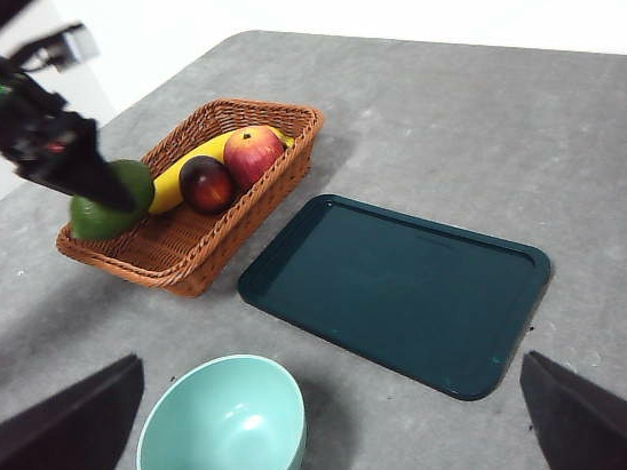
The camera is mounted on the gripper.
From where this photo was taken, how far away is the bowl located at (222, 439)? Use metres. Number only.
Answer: 0.397
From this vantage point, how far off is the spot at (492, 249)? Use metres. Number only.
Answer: 0.477
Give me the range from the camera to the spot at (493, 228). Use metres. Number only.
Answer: 0.501
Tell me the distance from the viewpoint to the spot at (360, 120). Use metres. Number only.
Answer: 0.700
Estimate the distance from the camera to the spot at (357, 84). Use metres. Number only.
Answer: 0.773
